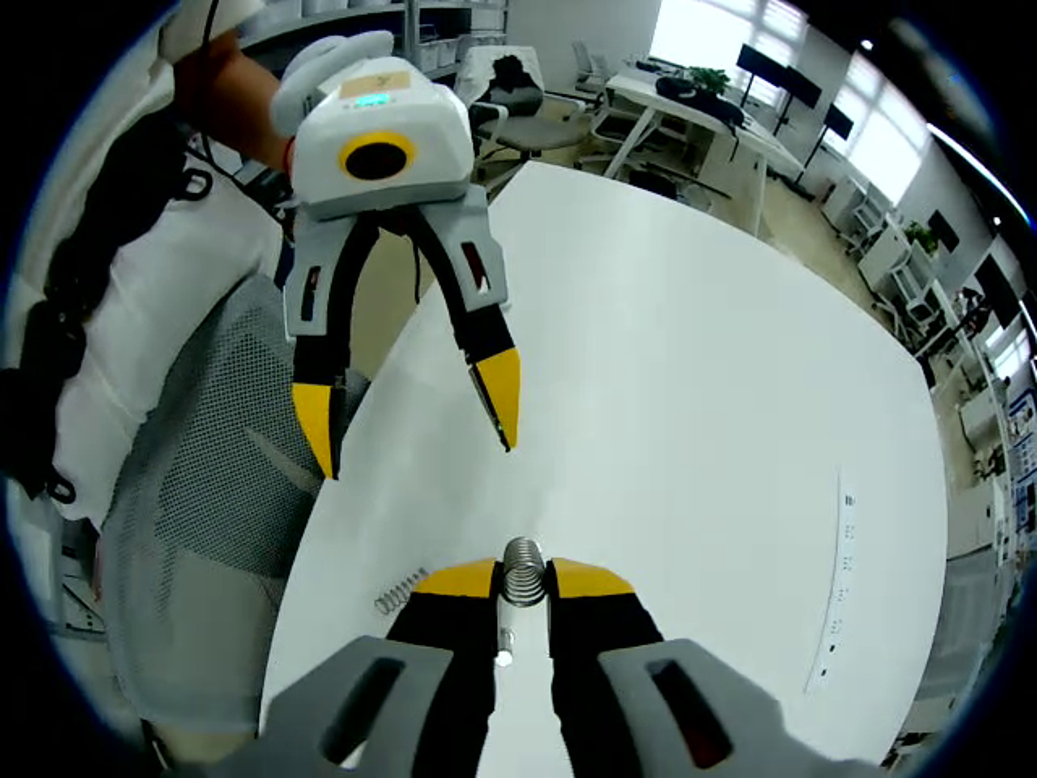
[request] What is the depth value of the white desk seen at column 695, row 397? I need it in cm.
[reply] 33.5 centimeters
